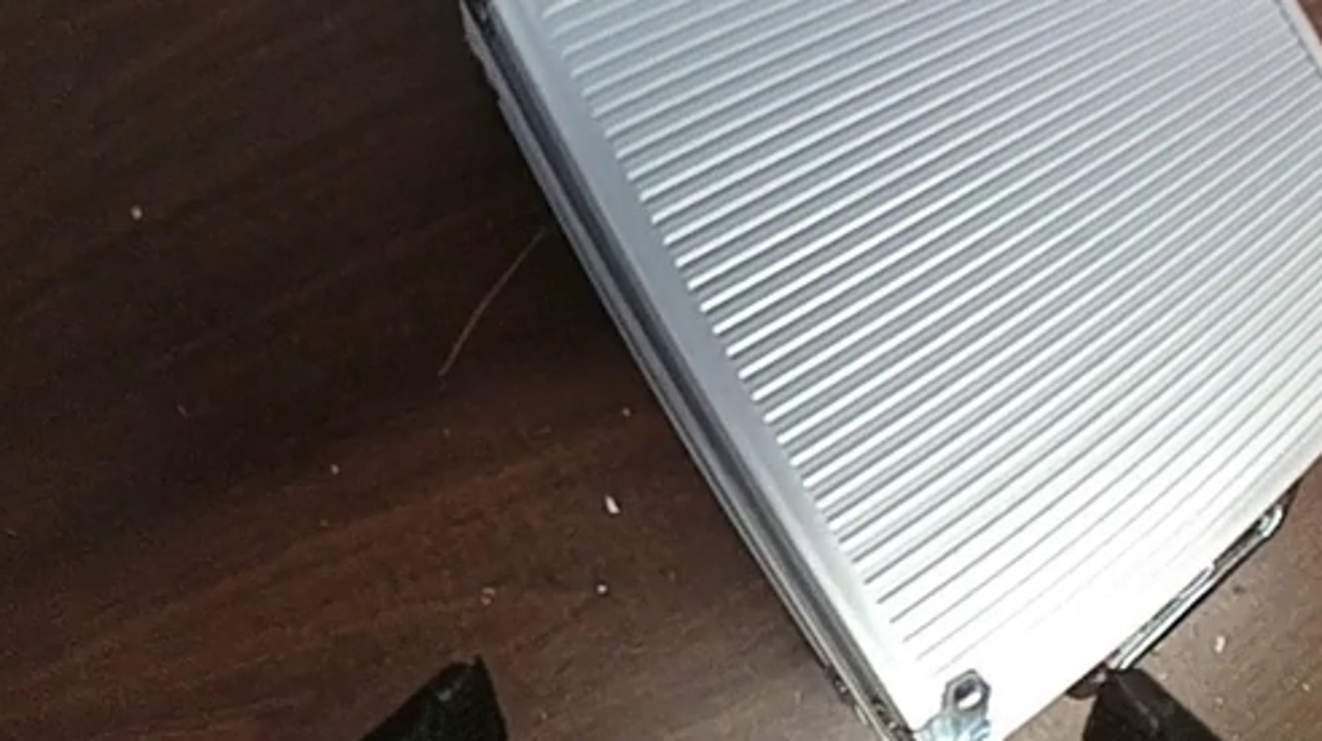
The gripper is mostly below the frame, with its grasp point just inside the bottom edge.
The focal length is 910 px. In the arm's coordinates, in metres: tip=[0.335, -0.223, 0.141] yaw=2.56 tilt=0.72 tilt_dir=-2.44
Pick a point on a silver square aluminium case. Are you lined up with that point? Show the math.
Silver square aluminium case: pixel (979, 202)
Going straight down, the gripper lands at: (669, 594)
Error right in the picture ~ 0.055 m
Error up in the picture ~ 0.087 m
Picture right, in the arm's axes = (cos(yaw), sin(yaw)) = (cos(2.56), sin(2.56)) = (-0.836, 0.549)
Picture up, in the arm's axes = (-sin(yaw), cos(yaw)) = (-0.549, -0.836)
Move = error right * picture right + error up * picture up = 0.055 * (-0.836, 0.549) + 0.087 * (-0.549, -0.836) = (-0.094, -0.043) m
New position = tip + move = (0.335, -0.223) + (-0.094, -0.043) = (0.241, -0.266) m
Length of the move = sqrt((-0.094)**2 + (-0.043)**2) = 0.103 m
Lined up (within 0.02 m)? 0.103 >= 0.02, so no
